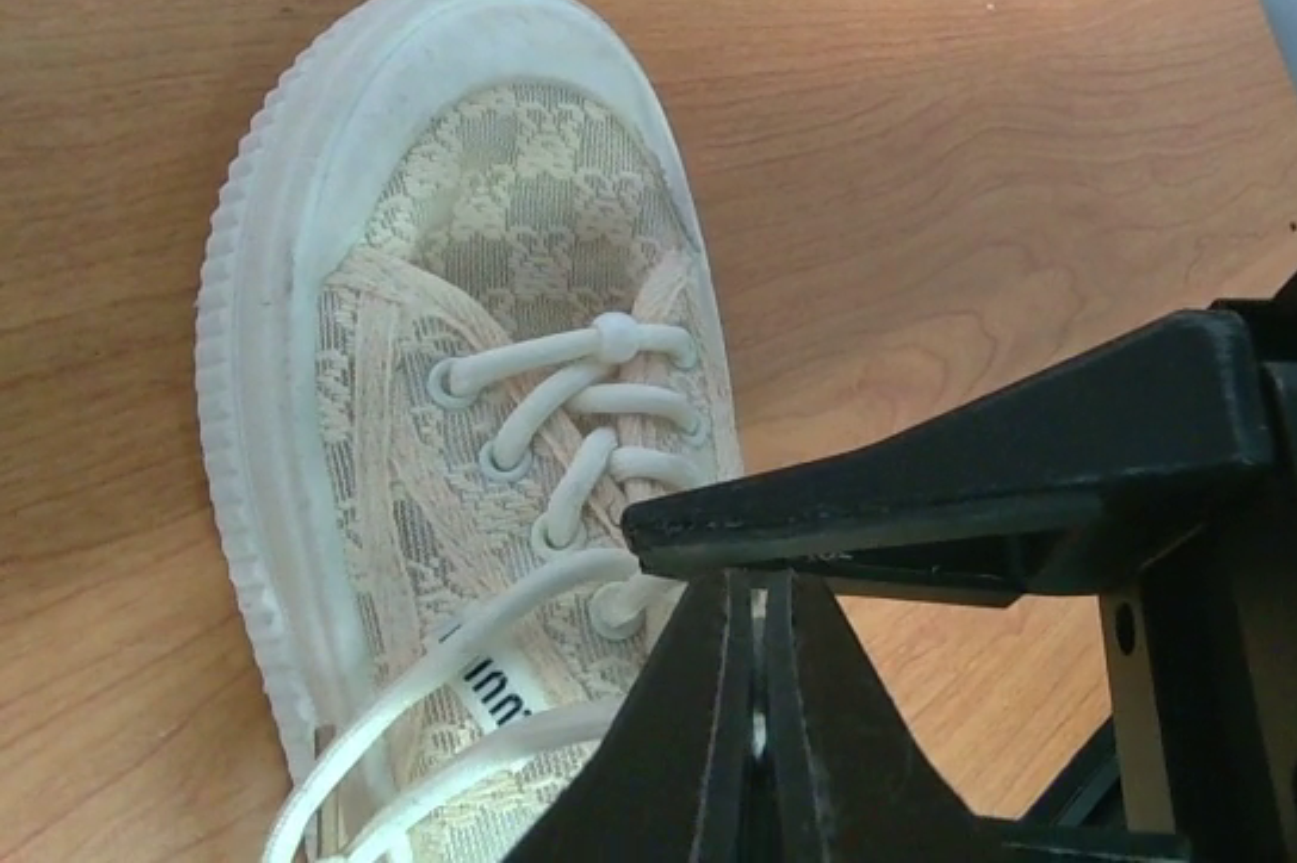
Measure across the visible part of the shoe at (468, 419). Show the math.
Physical size ≈ 9.9 cm
Edges: (205, 459), (728, 380)
Size in the image = √((728 − 205)² + (459 − 380)²) = 529 px
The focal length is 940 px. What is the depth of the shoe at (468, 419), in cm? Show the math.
Depth = focal length × physical size ÷ size in the image = 940 × 9.9 ÷ 529 = 17.6 cm
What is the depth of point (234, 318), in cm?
16.1
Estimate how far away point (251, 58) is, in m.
0.199
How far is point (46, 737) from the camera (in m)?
0.154
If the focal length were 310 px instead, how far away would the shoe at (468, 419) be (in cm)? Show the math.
Depth = focal length × physical size ÷ size in the image = 310 × 9.9 ÷ 529 = 5.8 cm
